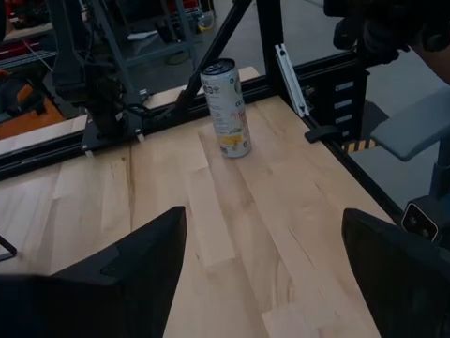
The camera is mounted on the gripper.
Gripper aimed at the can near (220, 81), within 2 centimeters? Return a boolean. False
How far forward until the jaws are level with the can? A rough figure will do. Approximately 36 centimeters
